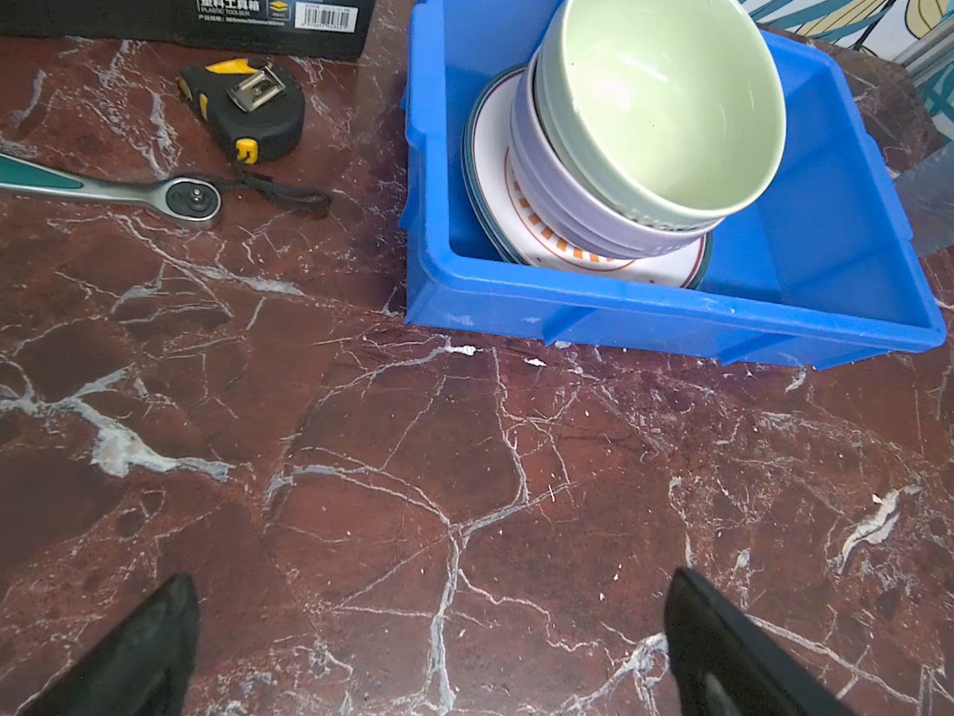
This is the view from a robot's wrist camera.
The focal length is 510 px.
how far left or right do the fingers have to go to be in line with the lavender bowl at 570,207
A) 84 millimetres to the right B) 84 millimetres to the left
-> A)
Would the marble remain out ahead of the end effector after it moves 270 millimetres forward?
A) No B) Yes
-> A)
What's the left-right separation from the fingertips to the pale green bowl at 655,79?
A) 158 millimetres to the right B) 158 millimetres to the left
-> A)
Horizontally speaking, is the marble right of the tool tip?
A) Yes B) No
-> B)
How far should I advance the hand so its fingertips are level with the pale green bowl at 655,79?
A) 152 millimetres B) 74 millimetres C) 36 millimetres D) 312 millimetres
-> D)
